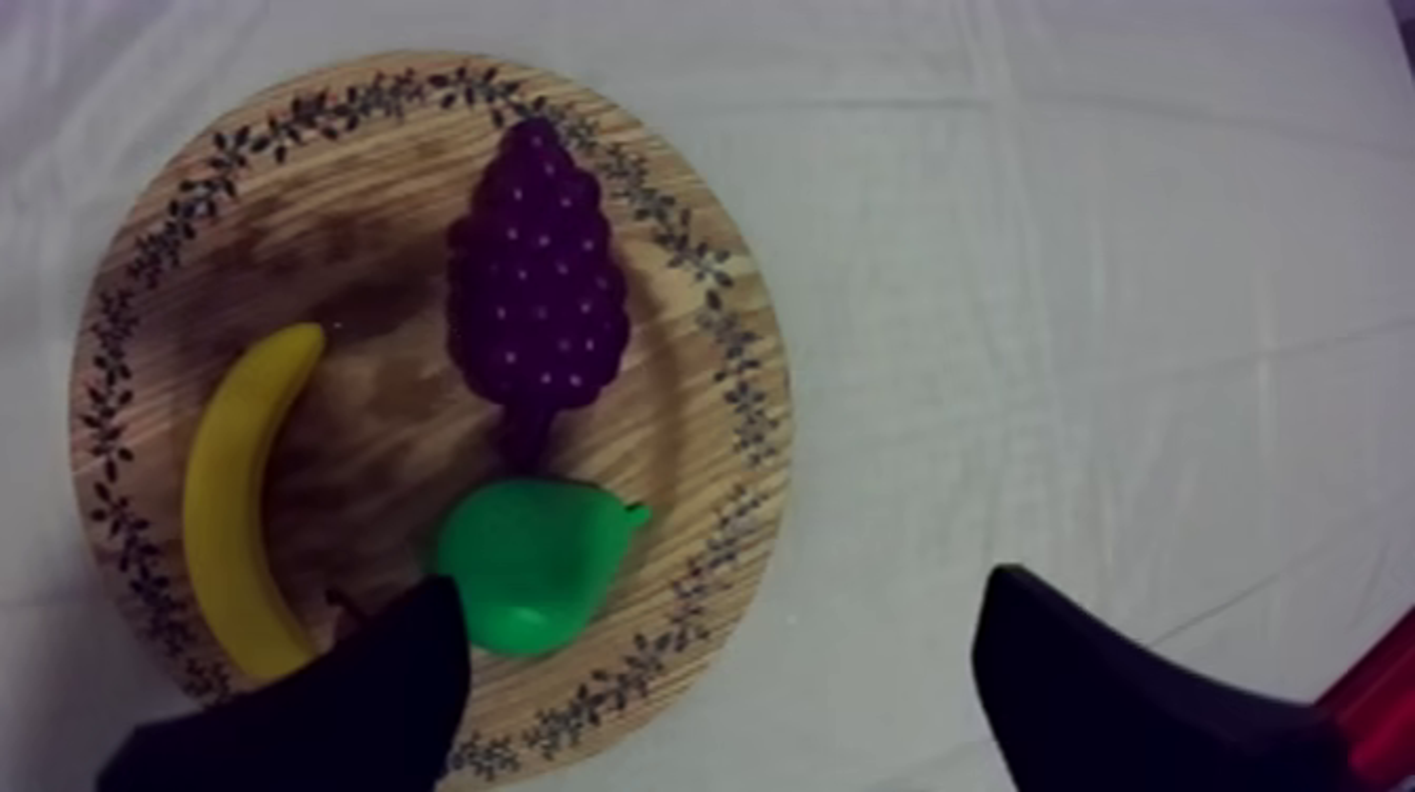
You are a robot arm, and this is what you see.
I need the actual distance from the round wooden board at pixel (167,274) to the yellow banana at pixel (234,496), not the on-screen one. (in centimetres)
10.4 cm.
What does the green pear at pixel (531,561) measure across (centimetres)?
7.2 cm.
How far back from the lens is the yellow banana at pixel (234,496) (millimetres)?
279 mm.
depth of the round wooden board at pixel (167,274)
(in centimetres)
29.2 cm.
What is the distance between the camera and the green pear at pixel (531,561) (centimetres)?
30.7 cm.
